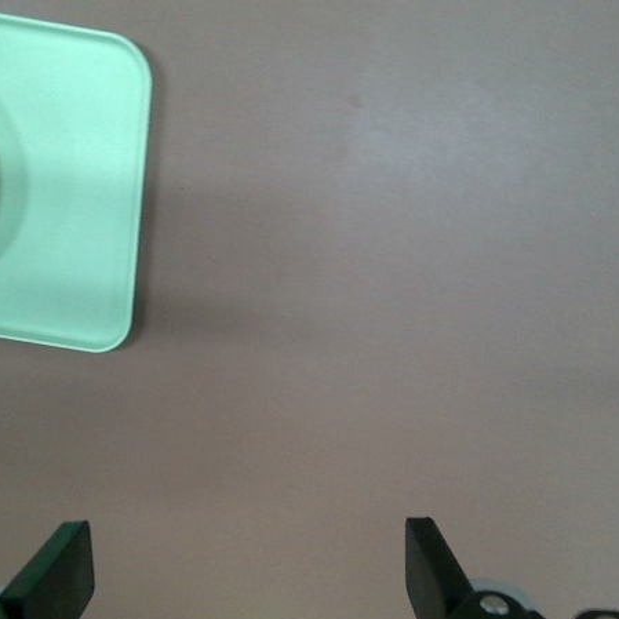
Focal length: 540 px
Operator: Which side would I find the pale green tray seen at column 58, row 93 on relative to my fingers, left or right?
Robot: left
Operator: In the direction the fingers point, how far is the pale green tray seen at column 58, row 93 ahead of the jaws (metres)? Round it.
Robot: 0.29 m
